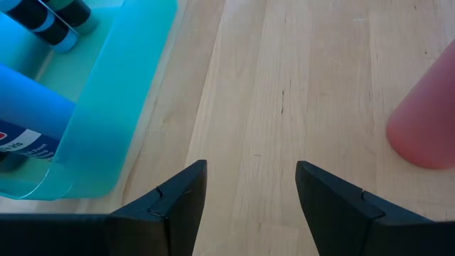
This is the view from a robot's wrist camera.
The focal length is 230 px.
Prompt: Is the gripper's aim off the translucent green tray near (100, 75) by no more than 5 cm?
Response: no

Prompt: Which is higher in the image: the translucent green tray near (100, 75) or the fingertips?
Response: In the image, the translucent green tray near (100, 75) appears higher than the fingertips.

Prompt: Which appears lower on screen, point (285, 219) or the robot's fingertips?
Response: Point (285, 219) is lower in the image.

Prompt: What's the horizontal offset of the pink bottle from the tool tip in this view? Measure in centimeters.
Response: The TCP must translate sideways to align with the pink bottle, by 9.4 cm right.

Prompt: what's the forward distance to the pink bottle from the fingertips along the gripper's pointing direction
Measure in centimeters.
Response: In the gripper's forward direction, the gap from the tips to the pink bottle measures 2.1 cm.

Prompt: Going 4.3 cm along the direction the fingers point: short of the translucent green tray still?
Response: yes

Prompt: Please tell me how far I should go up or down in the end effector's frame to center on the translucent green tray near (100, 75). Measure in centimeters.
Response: The up/down offset of the translucent green tray near (100, 75) from the tool axis, in the end effector's frame, is 3.6 cm up.

